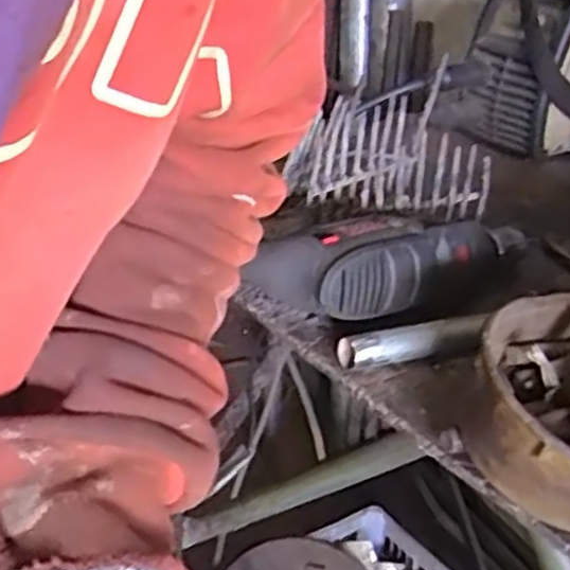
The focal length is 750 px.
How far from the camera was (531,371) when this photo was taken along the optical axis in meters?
0.44

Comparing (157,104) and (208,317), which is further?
(208,317)

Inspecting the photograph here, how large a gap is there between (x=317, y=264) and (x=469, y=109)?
1.669 feet

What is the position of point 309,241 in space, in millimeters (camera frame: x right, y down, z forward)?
(18, -31, 520)

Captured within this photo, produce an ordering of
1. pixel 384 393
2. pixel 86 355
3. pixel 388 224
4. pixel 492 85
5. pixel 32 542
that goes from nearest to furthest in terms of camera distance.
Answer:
pixel 32 542, pixel 86 355, pixel 384 393, pixel 388 224, pixel 492 85

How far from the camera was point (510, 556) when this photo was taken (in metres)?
1.23

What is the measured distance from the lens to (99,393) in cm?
28.8

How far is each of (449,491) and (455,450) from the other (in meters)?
0.97

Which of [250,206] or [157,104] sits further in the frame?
[250,206]

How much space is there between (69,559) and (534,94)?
78.8 cm

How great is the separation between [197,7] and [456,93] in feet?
2.54

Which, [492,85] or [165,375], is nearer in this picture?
[165,375]

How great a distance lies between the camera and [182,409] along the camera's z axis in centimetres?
29.9

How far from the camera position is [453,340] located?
52.7 centimetres

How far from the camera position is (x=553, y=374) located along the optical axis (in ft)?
1.41

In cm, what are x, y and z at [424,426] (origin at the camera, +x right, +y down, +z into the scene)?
(8.6, 8.6, 47.1)

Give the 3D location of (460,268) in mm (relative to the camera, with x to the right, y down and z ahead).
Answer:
(134, -13, 570)

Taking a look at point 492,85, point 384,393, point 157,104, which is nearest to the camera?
point 157,104

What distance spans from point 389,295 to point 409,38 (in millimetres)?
999

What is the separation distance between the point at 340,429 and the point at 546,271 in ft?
3.11

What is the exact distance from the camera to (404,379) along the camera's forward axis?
50.8cm

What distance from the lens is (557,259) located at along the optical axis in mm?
700

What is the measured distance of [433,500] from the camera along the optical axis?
1.38 m
